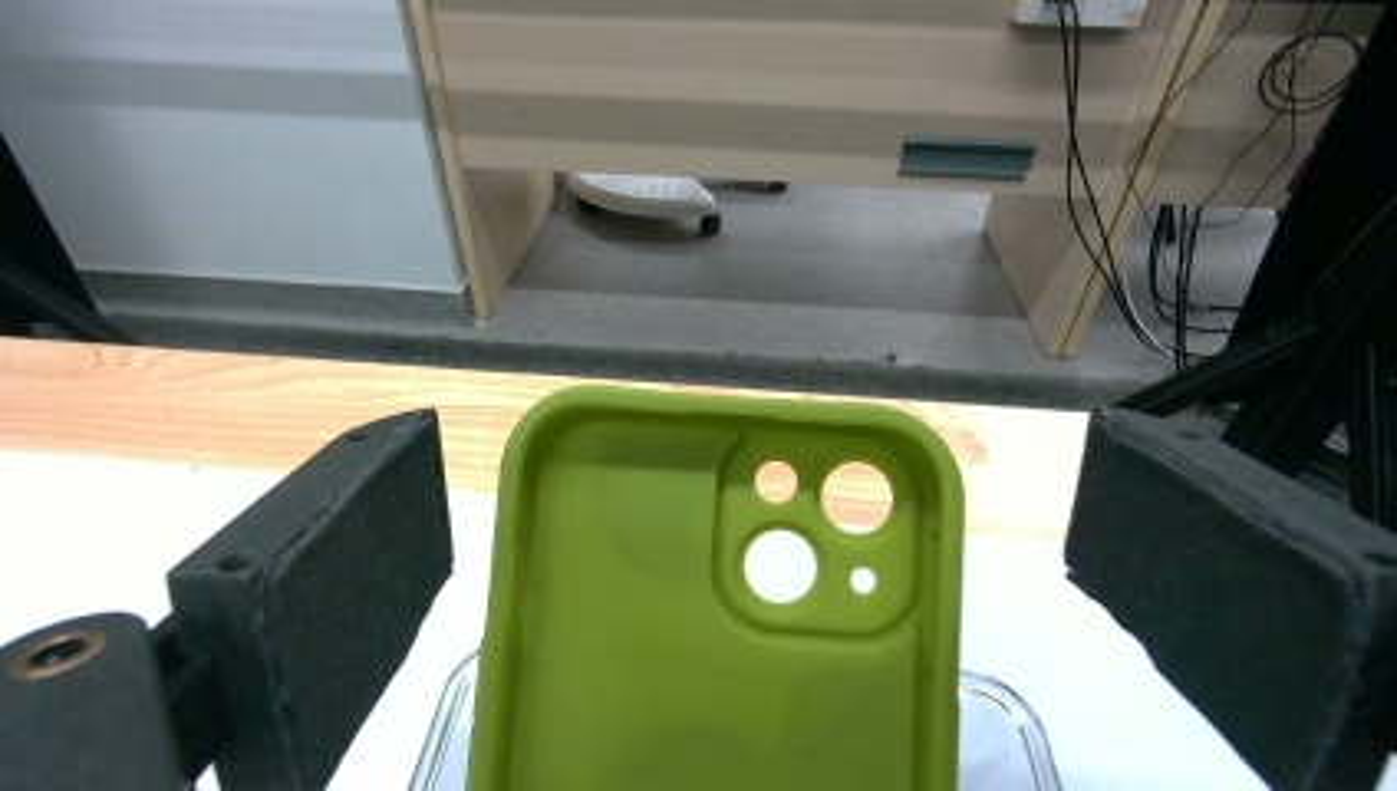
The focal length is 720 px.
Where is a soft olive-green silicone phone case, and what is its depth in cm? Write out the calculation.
Location: (667, 683)
Edge pixels: (492, 589), (956, 596)
Size in pixels = √((956 - 492)² + (596 - 589)²) = 464 px
Actual size ≈ 7.6 cm
Distance from the camera = focal length · actual size / size in pixels = 720 · 7.6 / 464 = 11.8 cm
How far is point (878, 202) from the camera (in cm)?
200.7
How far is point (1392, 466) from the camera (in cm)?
90.6
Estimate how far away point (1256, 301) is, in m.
0.991
